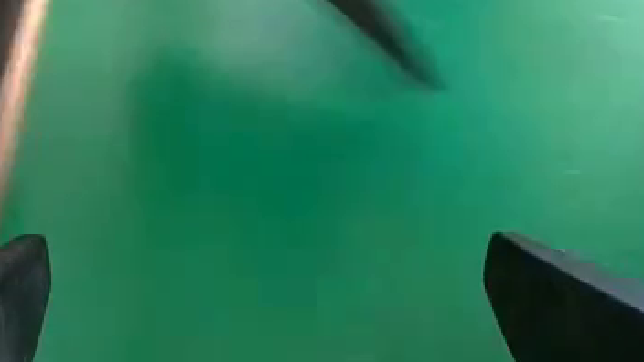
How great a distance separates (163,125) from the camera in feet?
0.60

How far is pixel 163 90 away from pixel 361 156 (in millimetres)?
67

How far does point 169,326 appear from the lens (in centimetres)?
15.0

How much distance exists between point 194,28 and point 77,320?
0.11 metres

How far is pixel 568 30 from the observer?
220mm

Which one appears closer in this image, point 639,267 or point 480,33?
point 639,267

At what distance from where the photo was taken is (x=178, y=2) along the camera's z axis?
21.3cm

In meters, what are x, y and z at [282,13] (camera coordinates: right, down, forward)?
(-0.015, -0.060, 0.213)

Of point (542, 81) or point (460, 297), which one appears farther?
point (542, 81)

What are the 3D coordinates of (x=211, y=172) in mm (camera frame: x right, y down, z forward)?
(-33, -2, 175)

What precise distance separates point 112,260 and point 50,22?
10.0 cm

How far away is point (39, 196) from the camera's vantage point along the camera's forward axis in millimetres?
165

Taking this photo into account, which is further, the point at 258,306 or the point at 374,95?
the point at 374,95

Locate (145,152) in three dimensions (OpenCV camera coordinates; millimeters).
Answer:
(-54, -9, 177)

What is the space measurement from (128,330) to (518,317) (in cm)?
9.4

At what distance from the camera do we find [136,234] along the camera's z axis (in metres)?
0.16

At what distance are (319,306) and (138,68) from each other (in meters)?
0.10

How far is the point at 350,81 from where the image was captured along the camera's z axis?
199mm

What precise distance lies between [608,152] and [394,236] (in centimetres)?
7.3

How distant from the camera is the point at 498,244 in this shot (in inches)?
4.40

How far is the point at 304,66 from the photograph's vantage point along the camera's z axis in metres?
0.20
